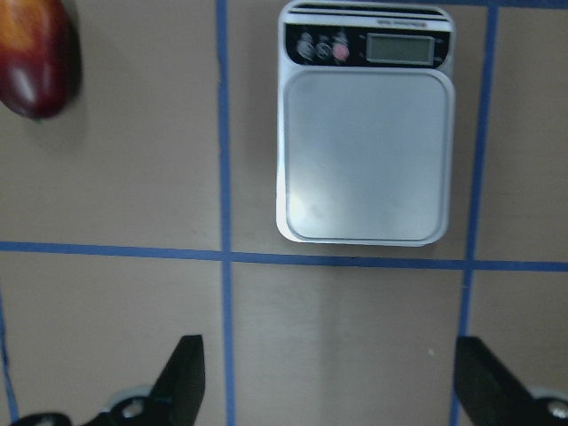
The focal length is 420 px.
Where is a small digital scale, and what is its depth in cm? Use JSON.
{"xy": [366, 88], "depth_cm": 34.8}
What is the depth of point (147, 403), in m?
0.100
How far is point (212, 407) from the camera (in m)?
0.457
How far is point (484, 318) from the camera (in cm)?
43.5
